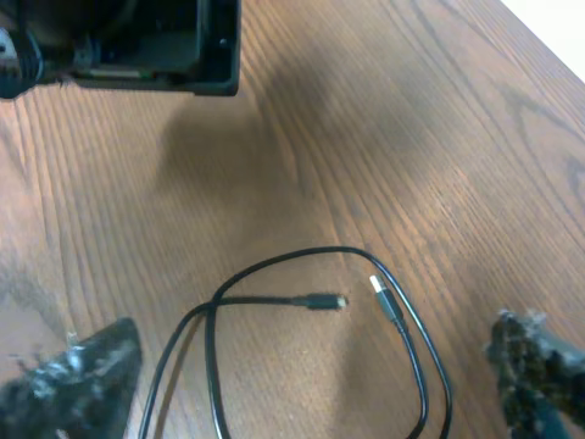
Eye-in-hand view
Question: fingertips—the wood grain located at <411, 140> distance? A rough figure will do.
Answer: 30 cm

